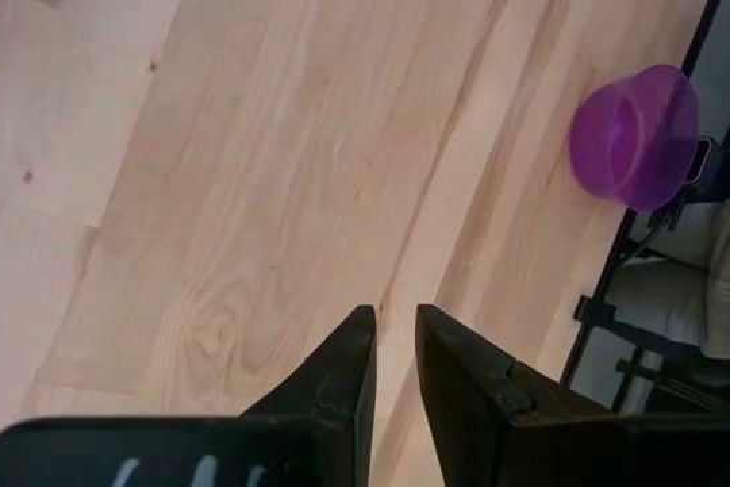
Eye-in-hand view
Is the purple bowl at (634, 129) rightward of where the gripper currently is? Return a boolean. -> True
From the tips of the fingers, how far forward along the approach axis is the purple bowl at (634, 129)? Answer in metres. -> 0.322 metres
